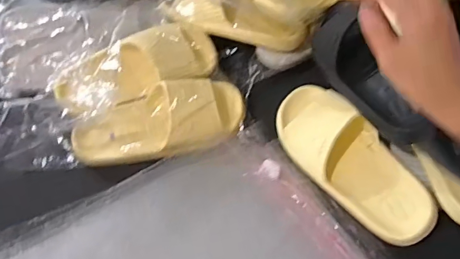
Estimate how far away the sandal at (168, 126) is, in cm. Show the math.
Endpoints: (71, 138), (243, 102)
Actual size ≈ 24.5 cm
Apparent size = √((243 - 71)² + (138 - 102)²) = 176 px
Focal length ≈ 420 px
Distance from the camera = focal length × actual size / apparent size = 420 × 24.5 / 176 = 58.5 cm
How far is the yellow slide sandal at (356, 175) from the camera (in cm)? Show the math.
Endpoints: (287, 96), (426, 236)
Actual size ≈ 25.9 cm
Apparent size = √((426 - 287)² + (236 - 96)²) = 197 px
Distance from the camera = focal length × actual size / apparent size = 420 × 25.9 / 197 = 55.2 cm
